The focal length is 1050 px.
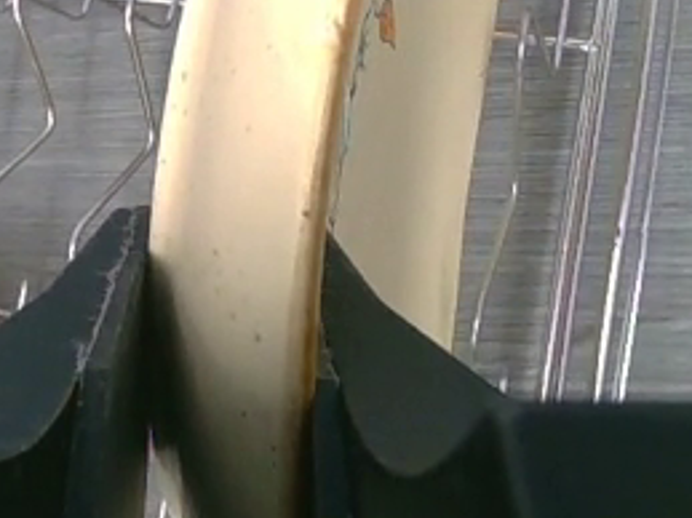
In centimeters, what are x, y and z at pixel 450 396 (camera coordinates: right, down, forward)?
(0.8, 1.0, 8.3)

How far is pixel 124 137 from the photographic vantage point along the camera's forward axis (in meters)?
0.353

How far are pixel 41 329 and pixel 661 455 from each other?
0.229 ft

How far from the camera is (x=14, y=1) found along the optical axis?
14.24 inches

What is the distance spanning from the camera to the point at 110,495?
0.246ft

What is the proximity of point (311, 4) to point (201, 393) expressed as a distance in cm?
4.2

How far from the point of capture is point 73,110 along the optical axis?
14.08 inches

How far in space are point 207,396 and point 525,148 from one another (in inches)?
9.07

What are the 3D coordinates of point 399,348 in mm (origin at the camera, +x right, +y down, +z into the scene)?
(4, 8, 94)

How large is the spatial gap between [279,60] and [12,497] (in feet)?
0.208

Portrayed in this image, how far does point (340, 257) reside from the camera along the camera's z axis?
0.384 feet

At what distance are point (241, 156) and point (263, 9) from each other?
15mm

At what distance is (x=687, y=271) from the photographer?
0.311 meters

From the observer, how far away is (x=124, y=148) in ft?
1.156

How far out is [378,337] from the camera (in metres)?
0.096

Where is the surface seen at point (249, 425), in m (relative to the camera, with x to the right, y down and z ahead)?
(-0.010, 0.016, 0.106)

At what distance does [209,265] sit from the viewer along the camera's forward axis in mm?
107

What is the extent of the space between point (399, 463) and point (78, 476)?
0.025m
